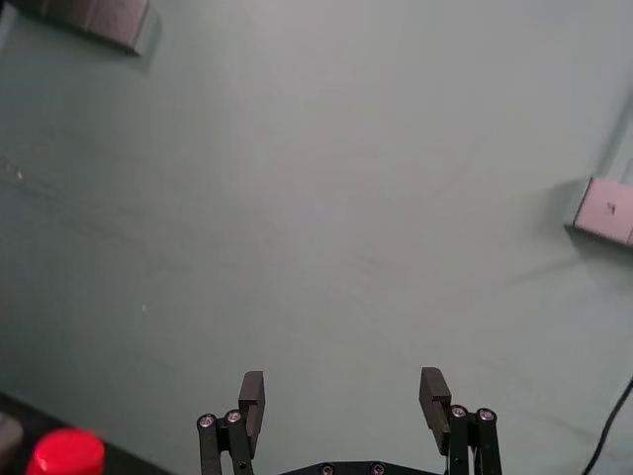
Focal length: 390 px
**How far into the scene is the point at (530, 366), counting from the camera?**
approx. 689 millimetres

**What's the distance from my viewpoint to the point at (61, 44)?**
approx. 740 millimetres

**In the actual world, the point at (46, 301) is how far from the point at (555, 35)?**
approx. 1059 millimetres

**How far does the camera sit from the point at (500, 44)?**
approx. 673 millimetres

